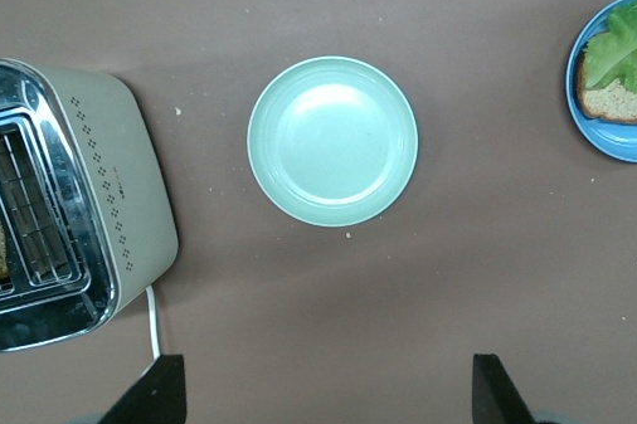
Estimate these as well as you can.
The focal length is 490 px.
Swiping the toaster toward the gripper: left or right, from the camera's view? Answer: right
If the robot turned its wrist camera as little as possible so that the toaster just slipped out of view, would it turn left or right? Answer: right
